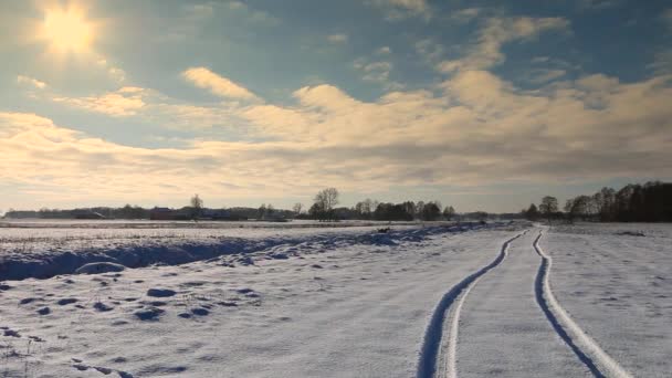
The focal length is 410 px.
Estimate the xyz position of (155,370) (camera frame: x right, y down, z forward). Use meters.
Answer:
(-2.47, 2.48, 5.61)

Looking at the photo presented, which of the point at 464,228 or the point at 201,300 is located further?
the point at 464,228

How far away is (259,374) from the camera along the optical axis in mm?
5461

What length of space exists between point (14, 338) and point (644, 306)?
41.7ft

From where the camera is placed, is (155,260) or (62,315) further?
(155,260)

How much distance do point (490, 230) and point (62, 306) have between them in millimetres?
58535

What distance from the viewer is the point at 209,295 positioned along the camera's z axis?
34.4 feet

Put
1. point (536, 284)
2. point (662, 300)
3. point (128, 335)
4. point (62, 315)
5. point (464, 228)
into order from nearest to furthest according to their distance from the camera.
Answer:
point (128, 335)
point (62, 315)
point (662, 300)
point (536, 284)
point (464, 228)

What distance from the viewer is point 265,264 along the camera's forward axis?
17812 millimetres

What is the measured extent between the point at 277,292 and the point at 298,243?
18559 millimetres

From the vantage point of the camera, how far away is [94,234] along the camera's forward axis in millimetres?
35406

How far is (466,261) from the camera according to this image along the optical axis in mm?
19484

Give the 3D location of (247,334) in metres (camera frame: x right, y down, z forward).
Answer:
(-1.60, 2.61, 7.36)

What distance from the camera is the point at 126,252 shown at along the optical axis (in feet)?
70.1

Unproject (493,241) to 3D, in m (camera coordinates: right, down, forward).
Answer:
(13.34, 4.45, 34.75)

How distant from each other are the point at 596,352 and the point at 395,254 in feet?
56.3

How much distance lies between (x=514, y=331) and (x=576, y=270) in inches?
412

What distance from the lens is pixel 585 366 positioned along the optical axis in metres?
5.57

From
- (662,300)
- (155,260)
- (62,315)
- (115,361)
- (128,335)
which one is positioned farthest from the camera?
(155,260)

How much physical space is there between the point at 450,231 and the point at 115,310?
47828 millimetres

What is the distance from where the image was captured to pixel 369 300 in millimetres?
10352

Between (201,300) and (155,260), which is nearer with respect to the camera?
(201,300)

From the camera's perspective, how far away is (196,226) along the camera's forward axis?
214 feet
